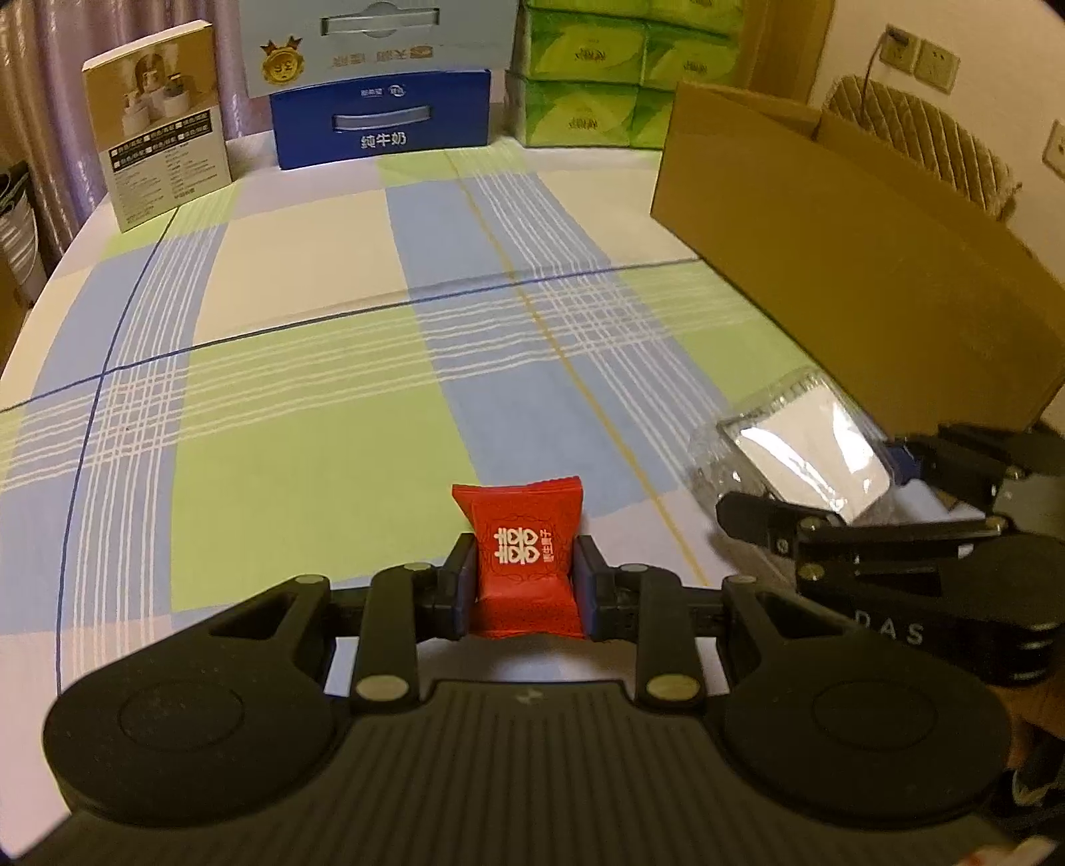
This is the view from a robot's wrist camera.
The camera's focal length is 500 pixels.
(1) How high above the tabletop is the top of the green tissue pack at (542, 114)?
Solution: About 73 mm.
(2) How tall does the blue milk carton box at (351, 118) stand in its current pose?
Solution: About 80 mm.
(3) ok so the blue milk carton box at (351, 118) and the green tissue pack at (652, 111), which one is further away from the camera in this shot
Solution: The green tissue pack.
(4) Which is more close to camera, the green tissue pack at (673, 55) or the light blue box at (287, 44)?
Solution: The light blue box.
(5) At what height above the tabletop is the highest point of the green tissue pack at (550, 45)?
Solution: About 152 mm.
